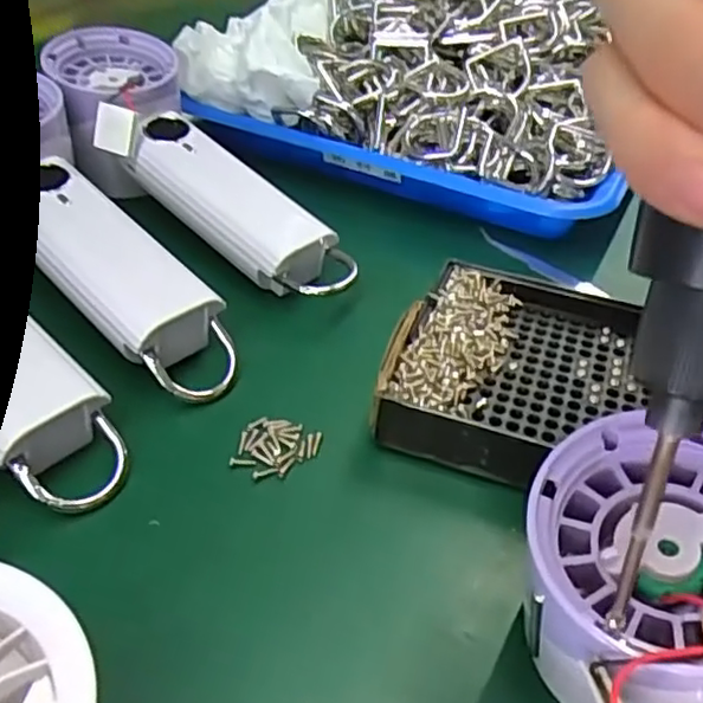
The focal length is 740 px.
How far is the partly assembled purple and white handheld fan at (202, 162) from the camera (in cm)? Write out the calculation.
Endpoints: (72, 29), (311, 295)
Physical size ≈ 16.3 cm
Size in pixels = √((311 - 72)² + (295 - 29)²) = 358 px
Depth = focal length × physical size / size in pixels = 740 × 16.3 / 358 = 33.7 cm
